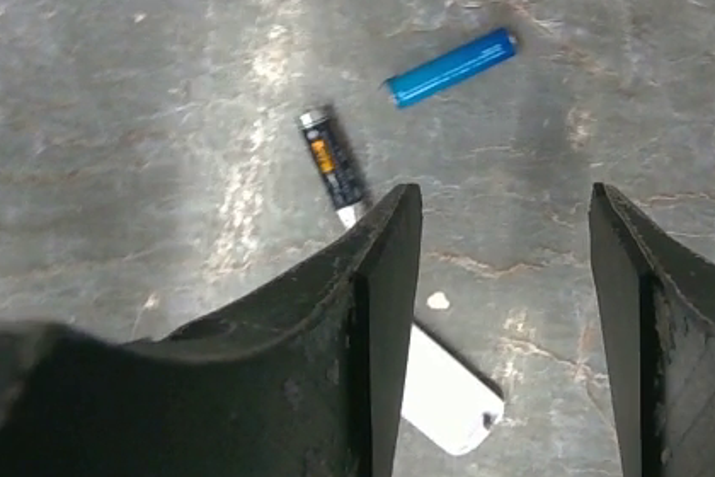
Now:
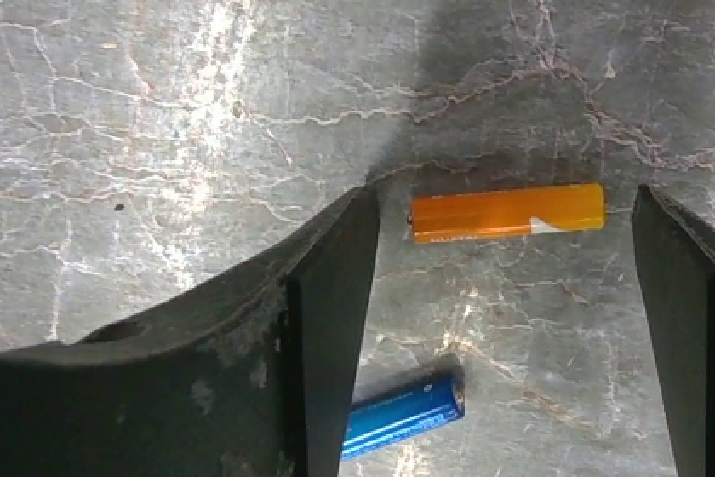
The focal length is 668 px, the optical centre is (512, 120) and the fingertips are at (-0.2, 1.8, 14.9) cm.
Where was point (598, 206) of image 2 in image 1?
out of view
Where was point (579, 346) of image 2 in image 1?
[599, 4]
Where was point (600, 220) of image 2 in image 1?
out of view
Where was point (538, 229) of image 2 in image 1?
out of view
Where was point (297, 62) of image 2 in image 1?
out of view
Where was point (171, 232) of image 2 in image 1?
out of view
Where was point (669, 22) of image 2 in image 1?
out of view
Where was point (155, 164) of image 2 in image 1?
out of view
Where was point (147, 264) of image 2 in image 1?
out of view
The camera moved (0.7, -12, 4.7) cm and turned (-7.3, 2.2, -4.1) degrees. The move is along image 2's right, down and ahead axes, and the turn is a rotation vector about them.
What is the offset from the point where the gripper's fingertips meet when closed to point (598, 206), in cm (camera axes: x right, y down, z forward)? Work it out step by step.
In image 1: out of view, so can't triangulate
Estimated depth ≈ 14.7 cm
Right of the camera = (x - centre x) × depth / focal length = (598 - 512) × 14.7 / 668 = 1.9 cm
Down from the camera = (y - centre y) × depth / focal length = (206 - 120) × 14.7 / 668 = 1.9 cm
Offset = (right, down, depth) - fingertips = (1.9, 1.9, 14.7) - (-0.2, 1.8, 14.9) = (2.1, 0.1, -0.2) cm
Would closing now pinch that exact spot? maybe
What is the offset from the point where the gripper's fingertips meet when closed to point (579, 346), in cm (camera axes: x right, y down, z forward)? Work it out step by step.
In image 1: (599, 4)
Lens distortion: small
Without the rotation = (599, 4) rotated by (7.3, -2.2, 4.1) degrees = (587, -79)
Shift in y = -79 - 346 = -425 px
Pixels from centre = -79 - 120 = -199 px
Depth = (focal length × move down - pixels from centre × move ahead) / shift = (668 × (-12) - (-199) × 4.7) / (-425) = (-8016 - (-935.3)) / (-425) = -7080.7 / (-425) = 16.7 cm
Right of the camera = (x - centre x) × depth / focal length = (579 - 512) × 16.7 / 668 = 1.7 cm
Down from the camera = (y - centre y) × depth / focal length = (346 - 120) × 16.7 / 668 = 5.6 cm
Offset = (right, down, depth) - fingertips = (1.7, 5.6, 16.7) - (-0.2, 1.8, 14.9) = (1.9, 3.8, 1.8) cm
Would closing now pinch that exact spot? no
